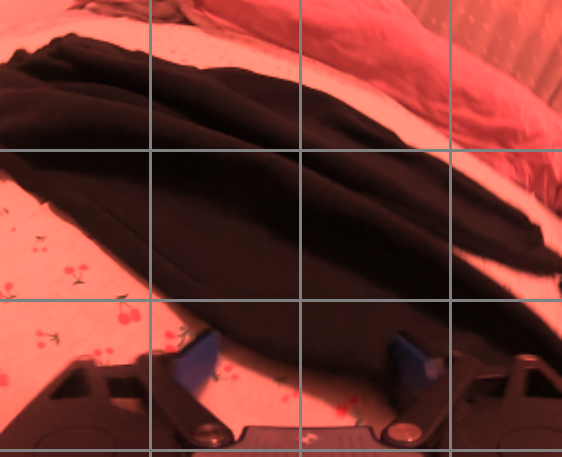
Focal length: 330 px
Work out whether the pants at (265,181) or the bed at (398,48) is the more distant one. The bed
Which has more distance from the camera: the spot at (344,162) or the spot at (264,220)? The spot at (344,162)
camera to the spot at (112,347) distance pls 4.8 in
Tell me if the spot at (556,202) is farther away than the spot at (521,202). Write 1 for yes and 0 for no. 1
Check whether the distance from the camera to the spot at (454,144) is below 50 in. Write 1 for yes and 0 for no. 1
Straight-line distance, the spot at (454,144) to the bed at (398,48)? 9.7 in
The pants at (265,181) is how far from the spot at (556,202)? 32.2 in
